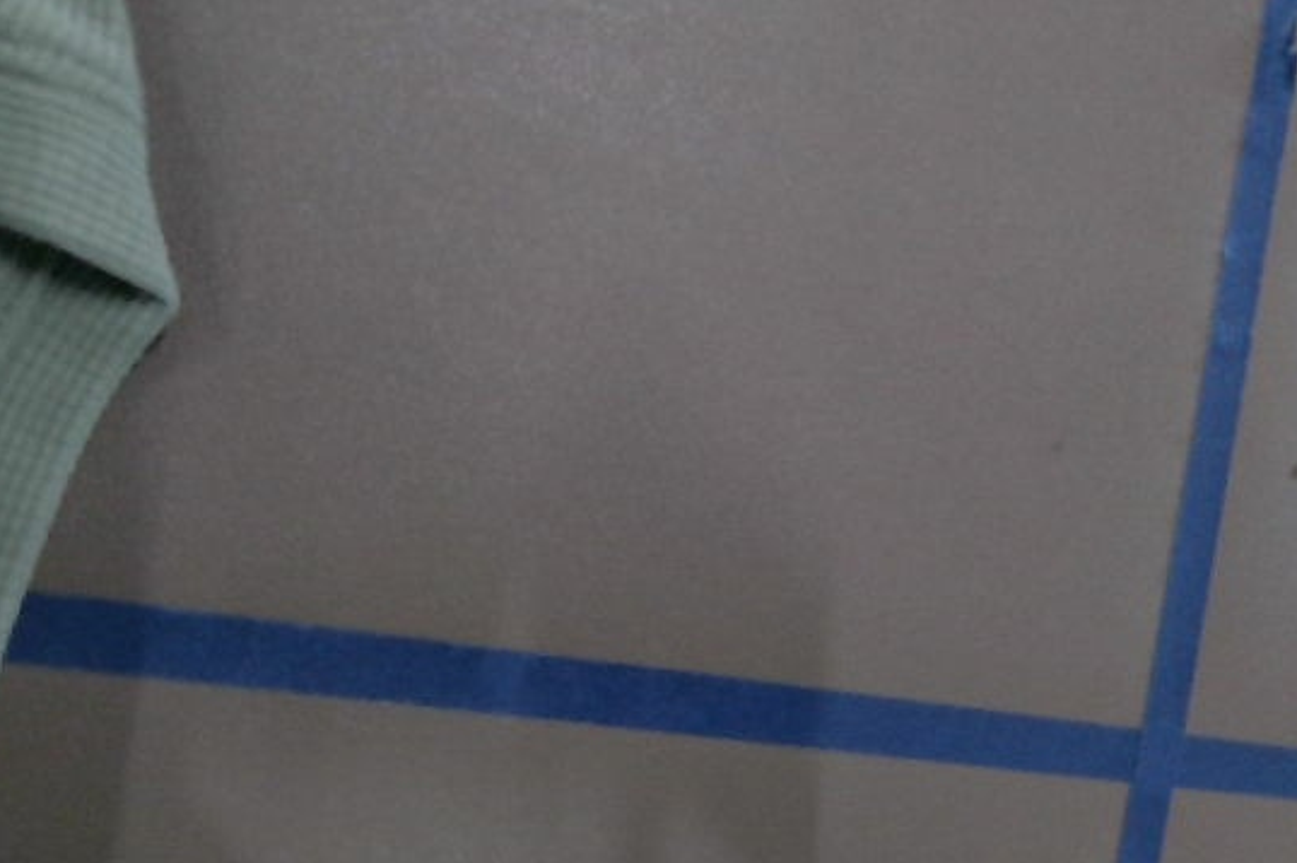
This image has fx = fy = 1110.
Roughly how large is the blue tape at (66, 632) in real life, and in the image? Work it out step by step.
True span ≈ 18.5 cm
Opposite edges: (18, 626), (1134, 754)
Apparent span = √((1134 - 18)² + (754 - 626)²) = 1123 px
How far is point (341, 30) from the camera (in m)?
0.15
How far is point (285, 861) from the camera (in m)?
0.15
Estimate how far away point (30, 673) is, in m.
0.14
